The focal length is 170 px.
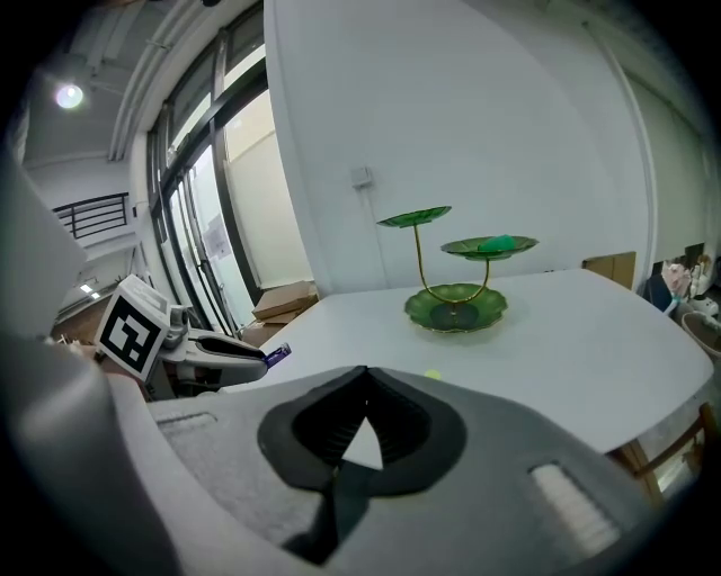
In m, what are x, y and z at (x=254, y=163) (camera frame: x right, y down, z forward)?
(-0.890, -0.967, 1.059)

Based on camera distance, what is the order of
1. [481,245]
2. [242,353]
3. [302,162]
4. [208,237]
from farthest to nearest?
[208,237], [302,162], [481,245], [242,353]

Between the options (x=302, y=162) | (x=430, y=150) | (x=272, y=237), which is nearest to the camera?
(x=430, y=150)

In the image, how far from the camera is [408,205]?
0.664 m

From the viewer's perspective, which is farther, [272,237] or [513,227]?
[272,237]

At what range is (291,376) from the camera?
345 mm

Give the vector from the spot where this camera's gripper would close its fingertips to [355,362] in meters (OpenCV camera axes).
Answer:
(-0.013, 0.120, 0.244)

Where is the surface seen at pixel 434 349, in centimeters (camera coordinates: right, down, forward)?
(14.4, 13.7, 32.7)

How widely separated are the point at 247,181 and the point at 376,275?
4.440 feet

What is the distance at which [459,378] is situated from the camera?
0.243 meters

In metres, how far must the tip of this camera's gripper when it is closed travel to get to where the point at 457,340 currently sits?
0.312

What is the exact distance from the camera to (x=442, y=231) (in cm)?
66.2

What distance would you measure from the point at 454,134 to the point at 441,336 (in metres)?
0.763

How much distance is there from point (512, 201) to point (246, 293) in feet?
6.851

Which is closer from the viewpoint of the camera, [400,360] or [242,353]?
[242,353]

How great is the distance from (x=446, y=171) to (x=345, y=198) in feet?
1.460

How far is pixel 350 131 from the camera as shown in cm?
59.6

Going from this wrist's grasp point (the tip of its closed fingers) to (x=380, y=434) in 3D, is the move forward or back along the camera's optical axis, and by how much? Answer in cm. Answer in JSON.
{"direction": "back", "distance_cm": 2.3}

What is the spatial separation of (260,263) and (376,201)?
120.0 cm

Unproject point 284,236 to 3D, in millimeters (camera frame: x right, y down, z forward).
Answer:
(-609, -356, 1199)

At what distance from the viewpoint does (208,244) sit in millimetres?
1462

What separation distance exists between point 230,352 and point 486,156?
3.165ft

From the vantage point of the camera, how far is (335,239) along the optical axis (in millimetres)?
794

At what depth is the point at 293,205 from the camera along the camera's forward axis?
75.8cm

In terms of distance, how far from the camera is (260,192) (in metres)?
1.128

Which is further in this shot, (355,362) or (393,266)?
(393,266)

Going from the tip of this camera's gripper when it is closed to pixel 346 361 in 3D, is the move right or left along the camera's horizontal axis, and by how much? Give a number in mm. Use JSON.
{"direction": "left", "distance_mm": 34}
